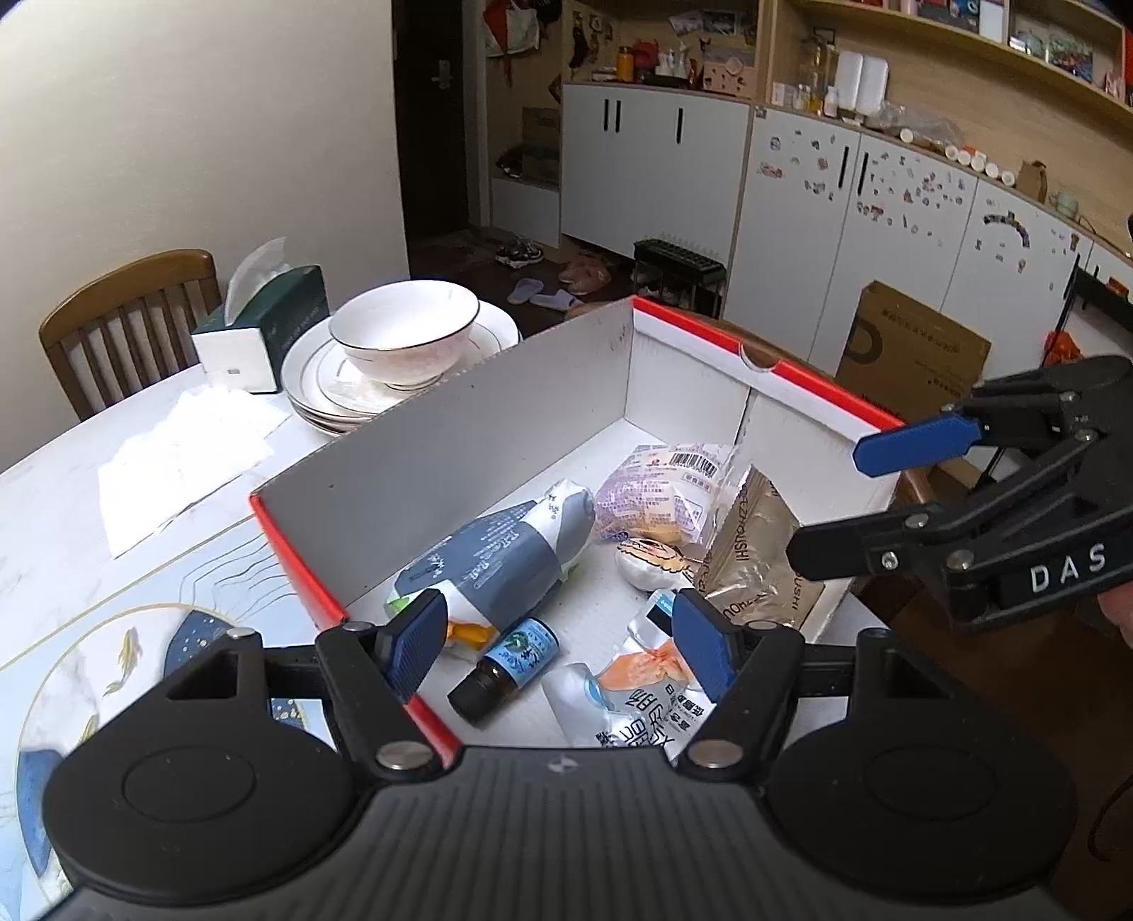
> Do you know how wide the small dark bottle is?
2.6cm
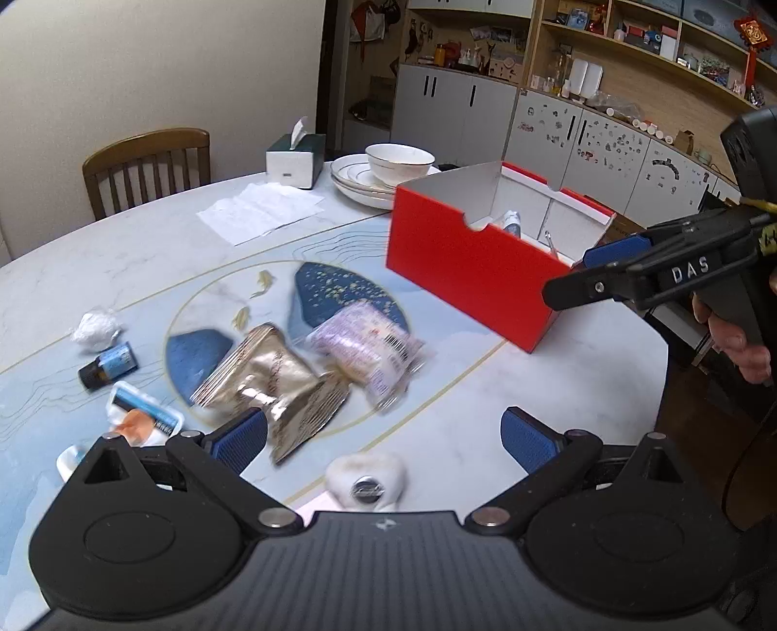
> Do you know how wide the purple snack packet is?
8.0cm
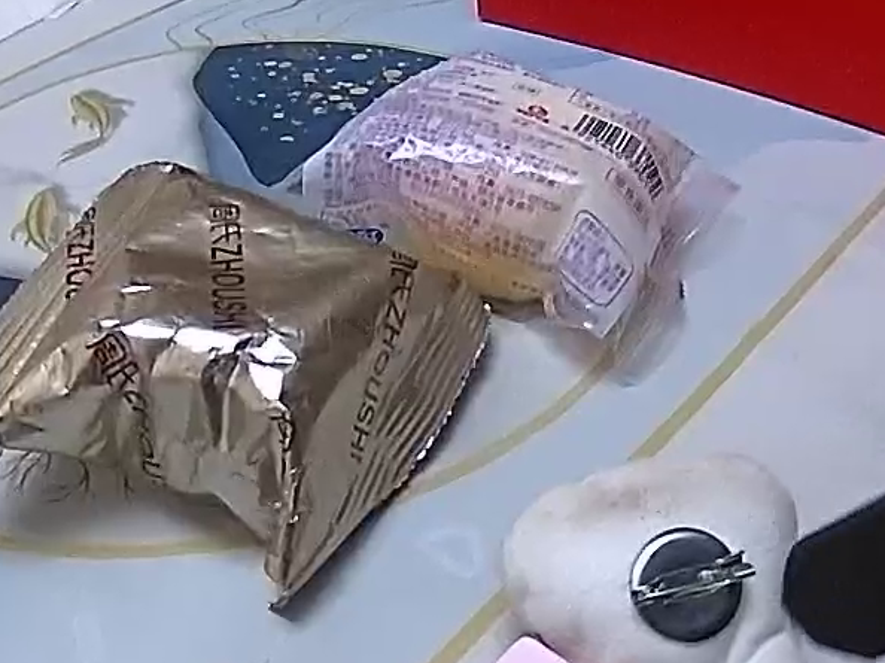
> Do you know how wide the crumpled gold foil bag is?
9.1cm
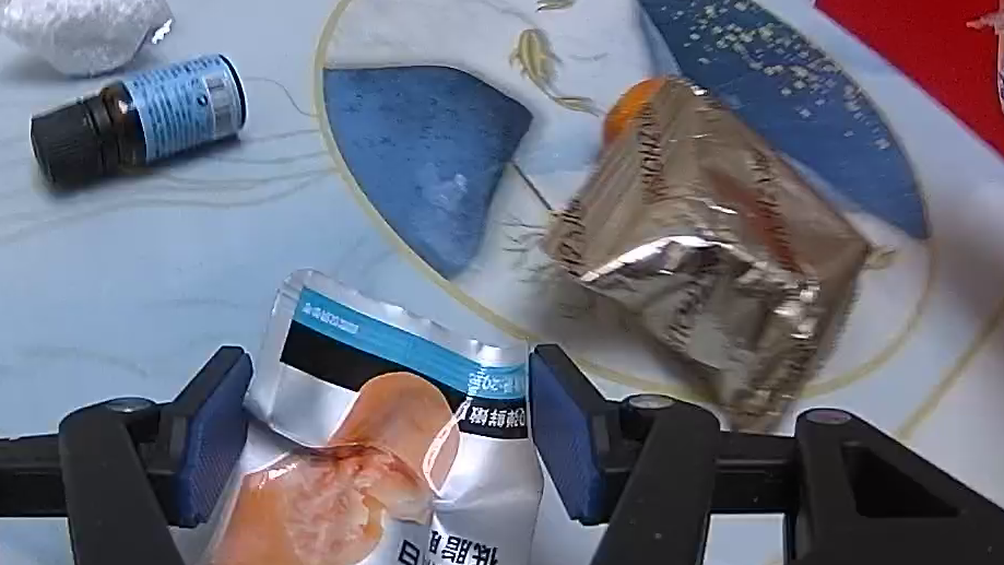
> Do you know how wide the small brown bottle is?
2.7cm
